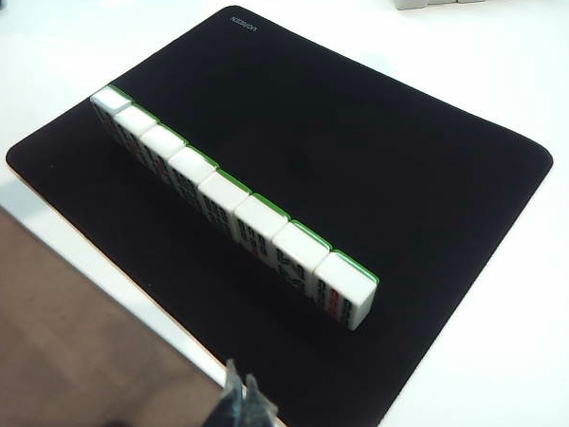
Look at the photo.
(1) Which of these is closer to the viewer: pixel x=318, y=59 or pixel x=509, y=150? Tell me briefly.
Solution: I'd say pixel x=509, y=150.
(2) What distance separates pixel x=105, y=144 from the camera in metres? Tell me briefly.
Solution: Maybe 0.372 m.
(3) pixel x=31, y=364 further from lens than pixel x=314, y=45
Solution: Yes.
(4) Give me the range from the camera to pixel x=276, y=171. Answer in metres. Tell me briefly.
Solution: The camera is 0.345 m from pixel x=276, y=171.
